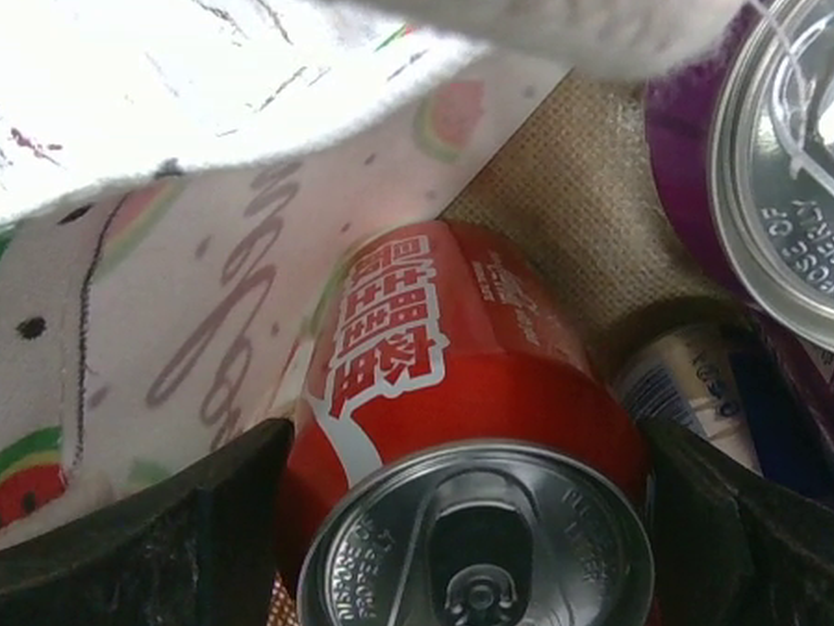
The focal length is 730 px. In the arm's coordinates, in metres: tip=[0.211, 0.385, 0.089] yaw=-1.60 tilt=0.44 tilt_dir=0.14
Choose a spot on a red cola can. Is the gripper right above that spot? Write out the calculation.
Red cola can: at (464, 491)
Where the gripper would land: (464, 428)
Gap right in the image ~ 0.004 m
Gap up in the image ~ 0.015 m (measured parallel to the ground, though from here the point appears below the landing spot)
Image right, in the arm's axes = (cos(yaw), sin(yaw)) = (cos(-1.60), sin(-1.60)) = (-0.029, -1.000)
Image up, in the arm's axes = (-sin(yaw), cos(yaw)) = (1.000, -0.029)
Move = gap right * image right + gap up * image up = 0.004 * (-0.029, -1.000) + 0.015 * (1.000, -0.029) = (0.015, -0.004) m
Goal = tip + move = (0.211, 0.385) + (0.015, -0.004) = (0.226, 0.381) m
Length of the move = sqrt(0.015**2 + (-0.004)**2) = 0.016 m
Lined up (within 0.02 m)? 0.016 < 0.02, so yes
